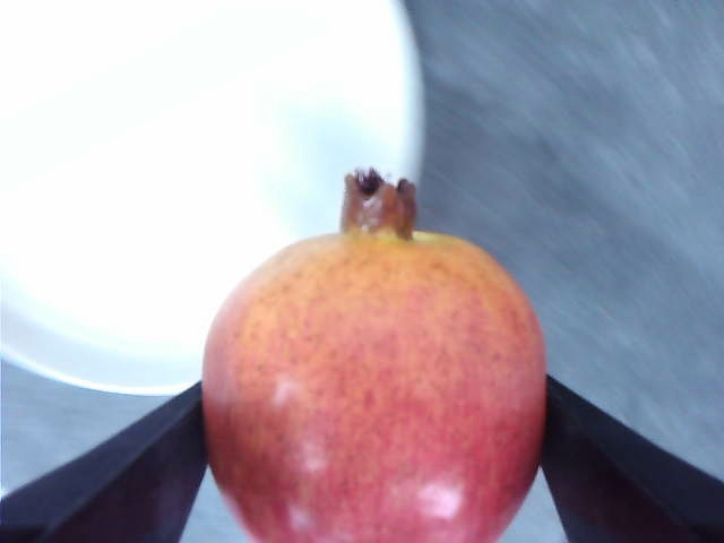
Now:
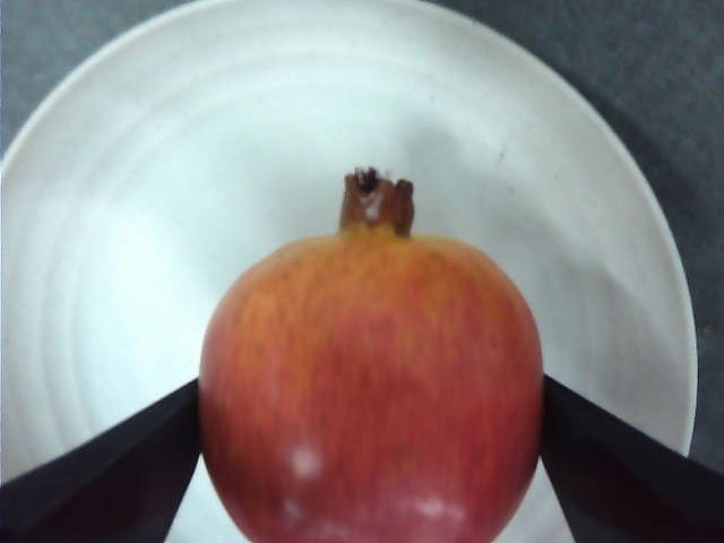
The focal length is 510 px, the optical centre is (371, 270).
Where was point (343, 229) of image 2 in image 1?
moved
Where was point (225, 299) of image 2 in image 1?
moved
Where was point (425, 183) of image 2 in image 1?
out of view
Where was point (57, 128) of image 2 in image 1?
out of view
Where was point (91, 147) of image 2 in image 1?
out of view
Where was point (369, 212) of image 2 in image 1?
moved
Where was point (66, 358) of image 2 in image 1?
out of view
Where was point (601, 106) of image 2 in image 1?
out of view
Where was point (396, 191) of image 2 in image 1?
moved
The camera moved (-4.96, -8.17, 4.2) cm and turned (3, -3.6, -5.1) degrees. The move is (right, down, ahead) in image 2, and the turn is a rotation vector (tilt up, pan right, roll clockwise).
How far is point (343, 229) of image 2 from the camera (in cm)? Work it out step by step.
Match in image 1: it moved, so can't triangulate
Depth ≈ 10.8 cm
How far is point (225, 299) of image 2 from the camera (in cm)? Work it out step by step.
Match in image 1: it moved, so can't triangulate
Depth ≈ 10.6 cm
